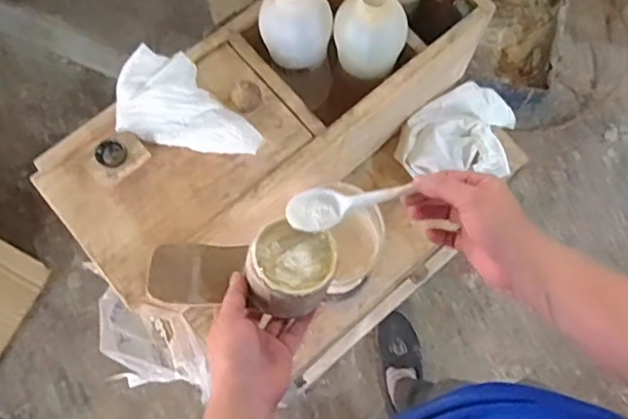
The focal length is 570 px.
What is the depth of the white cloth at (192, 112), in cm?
60.9
